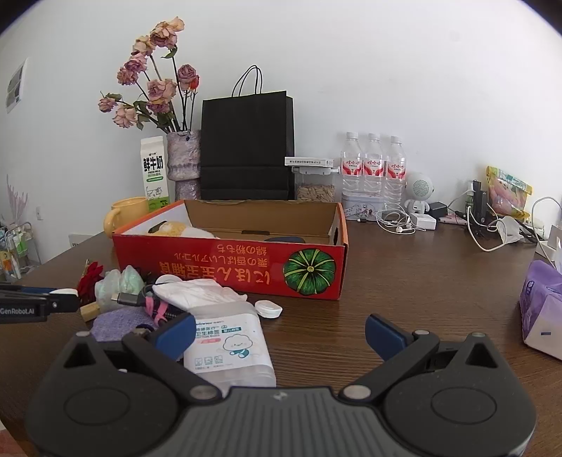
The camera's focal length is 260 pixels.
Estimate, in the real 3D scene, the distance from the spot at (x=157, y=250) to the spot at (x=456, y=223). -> Roughly 74.0 cm
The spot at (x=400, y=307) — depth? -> Roughly 28.9 cm
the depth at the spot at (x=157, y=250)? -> Roughly 31.8 cm
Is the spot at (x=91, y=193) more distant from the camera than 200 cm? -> Nope
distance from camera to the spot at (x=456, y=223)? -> Roughly 62.9 cm
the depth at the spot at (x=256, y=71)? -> Roughly 64.7 cm
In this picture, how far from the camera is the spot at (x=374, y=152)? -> Roughly 65.2 cm
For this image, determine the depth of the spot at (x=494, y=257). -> Roughly 42.2 cm
